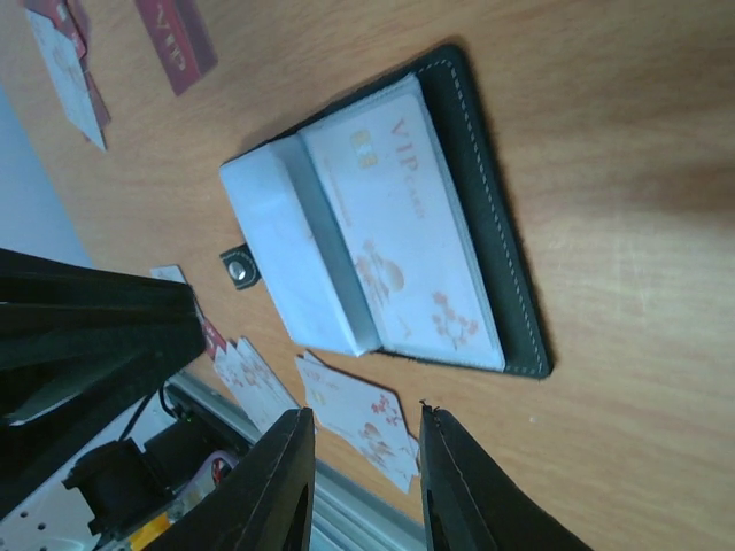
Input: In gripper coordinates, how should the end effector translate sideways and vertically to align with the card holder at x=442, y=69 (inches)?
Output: 0.8 in right; 2.7 in up
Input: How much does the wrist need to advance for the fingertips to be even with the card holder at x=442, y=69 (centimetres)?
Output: ~6.0 cm
